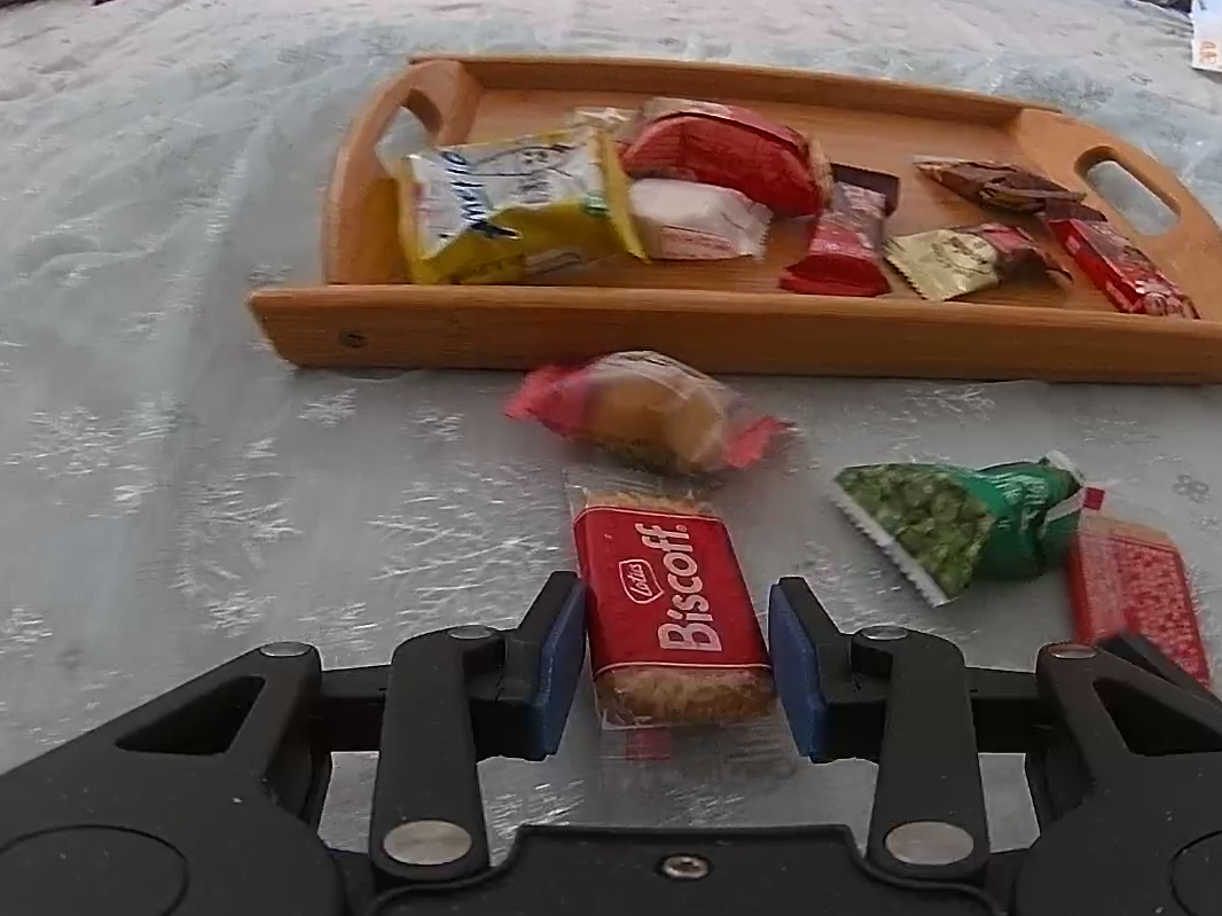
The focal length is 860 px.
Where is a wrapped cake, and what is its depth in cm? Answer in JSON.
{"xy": [656, 412], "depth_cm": 20.7}
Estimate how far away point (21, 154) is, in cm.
36.4
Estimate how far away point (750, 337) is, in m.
0.248
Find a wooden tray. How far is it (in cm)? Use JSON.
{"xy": [770, 343], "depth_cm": 24.9}
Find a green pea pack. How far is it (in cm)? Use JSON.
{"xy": [954, 521], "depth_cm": 18.4}
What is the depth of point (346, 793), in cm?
13.4
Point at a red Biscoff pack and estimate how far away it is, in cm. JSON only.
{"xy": [673, 612], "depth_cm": 14.5}
